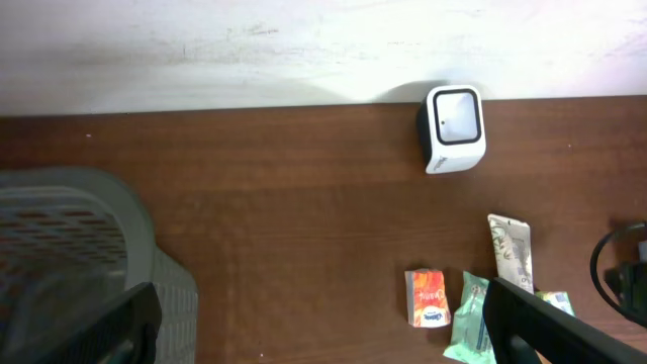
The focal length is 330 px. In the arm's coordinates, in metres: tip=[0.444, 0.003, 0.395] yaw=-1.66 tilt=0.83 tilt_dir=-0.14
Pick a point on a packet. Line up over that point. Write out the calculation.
Packet: at (428, 308)
Going straight down, the gripper lands at: (303, 309)
Offset right in the picture ≈ 0.174 m
Offset up in the picture ≈ 0.001 m
Picture right, in the arm's axes = (cos(yaw), sin(yaw)) = (cos(-1.66), sin(-1.66)) = (-0.089, -0.996)
Picture up, in the arm's axes = (-sin(yaw), cos(yaw)) = (0.996, -0.089)
Move = offset right * picture right + offset up * picture up = 0.174 * (-0.089, -0.996) + 0.001 * (0.996, -0.089) = (-0.014, -0.173) m
New position = tip + move = (0.444, 0.003) + (-0.014, -0.173) = (0.430, -0.170) m
Distance to move = sqrt((-0.014)^2 + (-0.173)^2) = 0.174 m
Lined up already (within 0.02 m)? 0.174 >= 0.02, so no
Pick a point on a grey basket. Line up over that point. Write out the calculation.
Grey basket: at (79, 252)
Going straight down, the gripper lands at: (303, 309)
Offset right in the picture ≈ -0.270 m
Offset up in the picture ≈ 0.058 m
Picture right, in the arm's axes = (cos(yaw), sin(yaw)) = (cos(-1.66), sin(-1.66)) = (-0.089, -0.996)
Picture up, in the arm's axes = (-sin(yaw), cos(yaw)) = (0.996, -0.089)
Move = offset right * picture right + offset up * picture up = -0.270 * (-0.089, -0.996) + 0.058 * (0.996, -0.089) = (0.082, 0.264) m
New position = tip + move = (0.444, 0.003) + (0.082, 0.264) = (0.526, 0.267) m
Distance to move = sqrt(0.082^2 + 0.264^2) = 0.276 m
Lined up already (within 0.02 m)? 0.276 >= 0.02, so no
